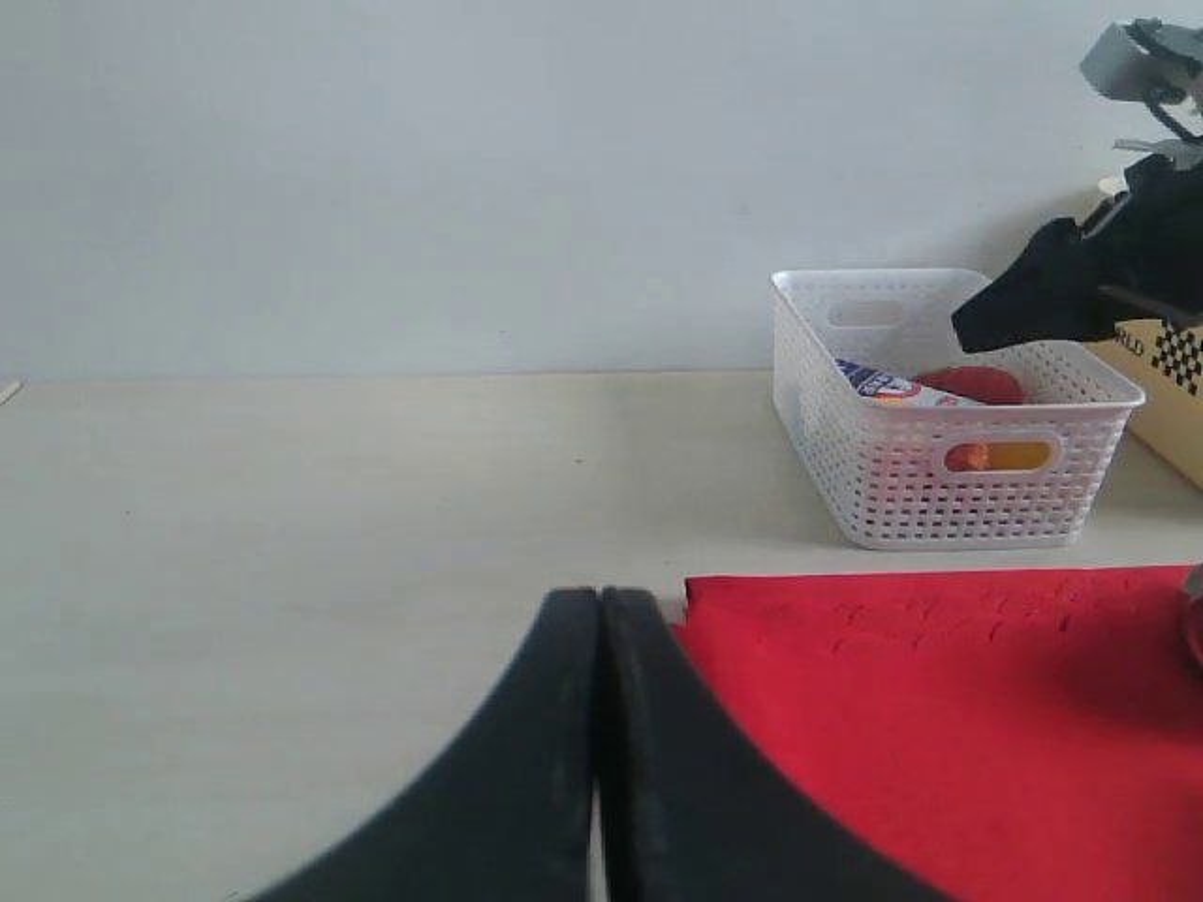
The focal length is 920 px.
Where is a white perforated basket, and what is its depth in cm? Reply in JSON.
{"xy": [874, 455], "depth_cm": 45.3}
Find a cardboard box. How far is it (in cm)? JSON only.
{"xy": [1158, 356], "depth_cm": 56.2}
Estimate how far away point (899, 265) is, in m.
0.65
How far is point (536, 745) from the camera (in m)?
0.08
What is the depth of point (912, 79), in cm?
59.2
